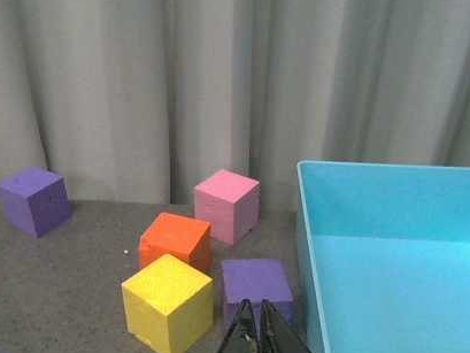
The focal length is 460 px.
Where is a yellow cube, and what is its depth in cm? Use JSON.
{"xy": [168, 296], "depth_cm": 39.7}
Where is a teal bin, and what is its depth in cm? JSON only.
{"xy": [437, 269], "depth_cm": 52.0}
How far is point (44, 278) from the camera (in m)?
0.512
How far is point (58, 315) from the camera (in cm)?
46.3
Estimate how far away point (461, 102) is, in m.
0.576
